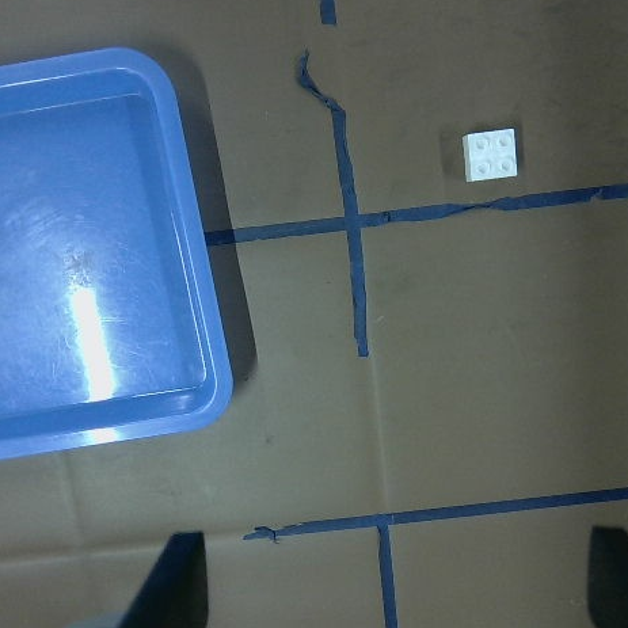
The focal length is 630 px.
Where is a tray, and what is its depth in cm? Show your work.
Location: (45, 247)
Edge pixels: (15, 66), (75, 448)
Apparent size = sqrt((75 - 15)^2 + (448 - 66)^2) = 387 px
Actual size: about 26.4 cm
Depth = focal length * actual size / apparent size = 630 * 26.4 / 387 = 43.0 cm
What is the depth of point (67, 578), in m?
0.52
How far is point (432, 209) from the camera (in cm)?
45.5
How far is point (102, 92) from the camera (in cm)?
43.1
